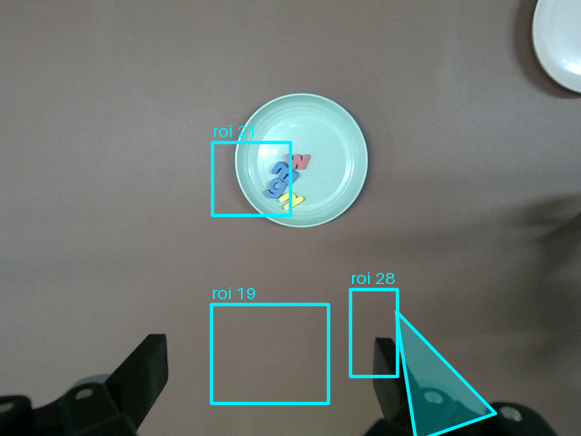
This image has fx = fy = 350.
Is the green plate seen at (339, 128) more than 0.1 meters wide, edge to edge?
Yes

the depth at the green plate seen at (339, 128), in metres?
0.532 meters

